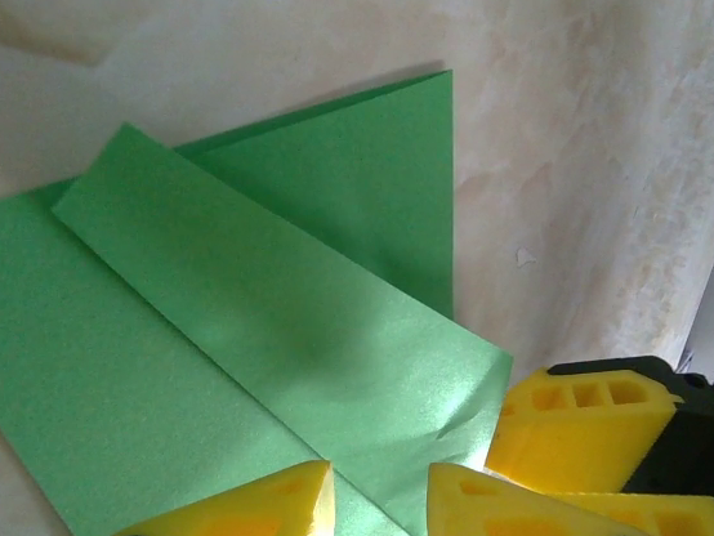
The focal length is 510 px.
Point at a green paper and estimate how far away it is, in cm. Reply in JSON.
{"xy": [392, 391], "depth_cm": 11.8}
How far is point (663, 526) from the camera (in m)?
0.12
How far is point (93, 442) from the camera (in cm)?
7.7
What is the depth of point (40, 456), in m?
0.07
